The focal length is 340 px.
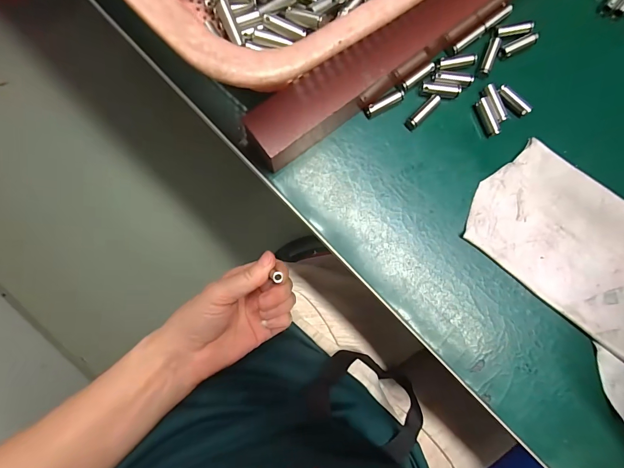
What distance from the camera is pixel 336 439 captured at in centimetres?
23.4

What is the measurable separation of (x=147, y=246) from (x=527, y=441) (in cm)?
101.6

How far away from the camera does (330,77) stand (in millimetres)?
174

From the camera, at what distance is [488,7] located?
0.21m

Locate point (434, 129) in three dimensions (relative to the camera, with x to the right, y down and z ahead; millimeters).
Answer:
(79, -68, 217)

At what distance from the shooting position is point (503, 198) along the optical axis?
8.43 inches

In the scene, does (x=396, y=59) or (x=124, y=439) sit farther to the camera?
(x=124, y=439)

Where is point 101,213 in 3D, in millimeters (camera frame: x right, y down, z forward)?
(-584, -57, 940)

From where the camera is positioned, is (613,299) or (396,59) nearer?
(396,59)

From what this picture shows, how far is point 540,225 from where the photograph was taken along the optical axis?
0.705ft

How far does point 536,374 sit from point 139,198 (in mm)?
1028

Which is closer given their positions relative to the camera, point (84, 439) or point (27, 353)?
point (84, 439)

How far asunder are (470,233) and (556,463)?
0.15 m

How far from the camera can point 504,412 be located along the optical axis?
0.694ft

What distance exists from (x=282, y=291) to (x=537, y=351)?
0.579ft

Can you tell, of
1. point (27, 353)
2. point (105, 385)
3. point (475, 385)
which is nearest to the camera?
point (475, 385)

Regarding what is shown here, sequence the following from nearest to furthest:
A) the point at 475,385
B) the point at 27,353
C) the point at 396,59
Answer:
1. the point at 396,59
2. the point at 475,385
3. the point at 27,353

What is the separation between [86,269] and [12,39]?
63.1cm

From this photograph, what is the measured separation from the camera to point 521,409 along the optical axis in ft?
0.70

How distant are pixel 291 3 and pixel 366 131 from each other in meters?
0.08

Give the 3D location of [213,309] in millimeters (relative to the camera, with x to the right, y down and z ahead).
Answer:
(-72, 55, 248)

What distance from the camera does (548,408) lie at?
8.33 inches

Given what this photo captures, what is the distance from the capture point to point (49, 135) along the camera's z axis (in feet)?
2.81
